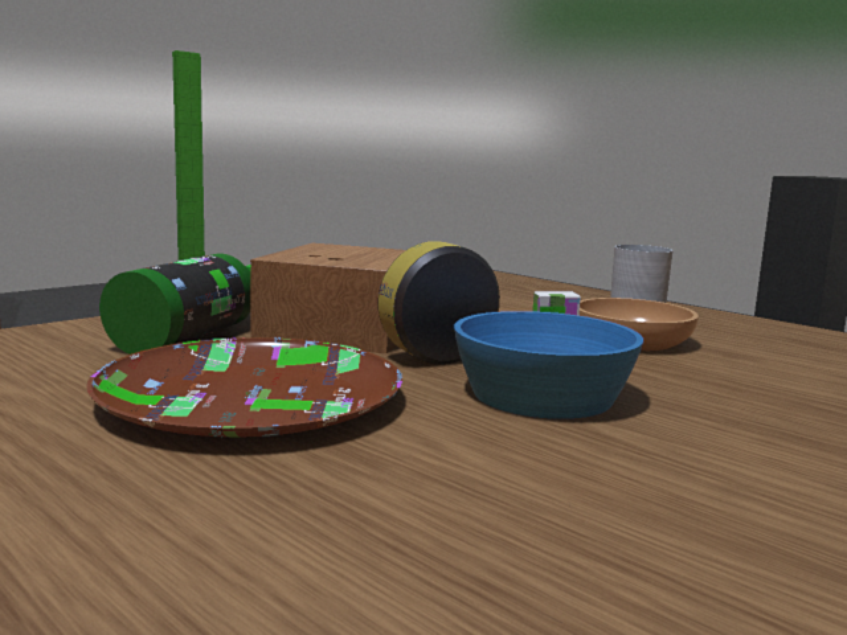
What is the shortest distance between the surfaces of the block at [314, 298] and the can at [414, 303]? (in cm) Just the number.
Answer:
1
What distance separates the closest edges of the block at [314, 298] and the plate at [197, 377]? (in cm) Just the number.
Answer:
4
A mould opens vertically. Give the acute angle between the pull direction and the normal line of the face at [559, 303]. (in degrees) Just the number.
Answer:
89
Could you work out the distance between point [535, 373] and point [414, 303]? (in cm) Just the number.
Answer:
12
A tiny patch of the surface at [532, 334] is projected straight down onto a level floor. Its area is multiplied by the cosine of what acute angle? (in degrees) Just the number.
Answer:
73
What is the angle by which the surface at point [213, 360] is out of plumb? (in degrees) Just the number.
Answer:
68
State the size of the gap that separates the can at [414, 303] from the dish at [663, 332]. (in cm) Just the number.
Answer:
9
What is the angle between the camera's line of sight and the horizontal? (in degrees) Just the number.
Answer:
12
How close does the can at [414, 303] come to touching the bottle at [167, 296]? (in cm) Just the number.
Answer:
12
